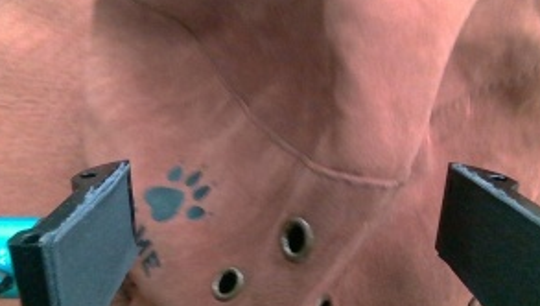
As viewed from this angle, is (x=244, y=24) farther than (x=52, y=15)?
No

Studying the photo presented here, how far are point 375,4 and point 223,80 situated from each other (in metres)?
0.058

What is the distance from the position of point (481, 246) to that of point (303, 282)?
0.042 meters

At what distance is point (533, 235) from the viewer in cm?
7.2

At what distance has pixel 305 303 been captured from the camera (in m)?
0.101

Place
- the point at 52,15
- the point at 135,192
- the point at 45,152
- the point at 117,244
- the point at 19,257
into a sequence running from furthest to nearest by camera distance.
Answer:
the point at 52,15
the point at 45,152
the point at 135,192
the point at 117,244
the point at 19,257

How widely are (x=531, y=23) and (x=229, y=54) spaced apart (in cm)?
8.9

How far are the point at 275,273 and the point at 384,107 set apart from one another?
0.049 m

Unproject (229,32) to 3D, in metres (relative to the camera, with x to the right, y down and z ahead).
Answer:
(-0.013, -0.037, 0.125)

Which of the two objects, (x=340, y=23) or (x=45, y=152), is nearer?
(x=340, y=23)

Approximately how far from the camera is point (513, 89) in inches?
5.03

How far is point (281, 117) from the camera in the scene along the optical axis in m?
0.111

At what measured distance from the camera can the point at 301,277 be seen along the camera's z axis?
0.333 ft

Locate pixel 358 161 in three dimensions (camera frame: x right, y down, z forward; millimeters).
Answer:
(20, 2, 92)

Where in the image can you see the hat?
(334, 83)

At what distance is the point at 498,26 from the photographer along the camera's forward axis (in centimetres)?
11.7

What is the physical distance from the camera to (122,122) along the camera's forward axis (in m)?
0.126

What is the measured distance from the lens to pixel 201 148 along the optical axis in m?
0.123
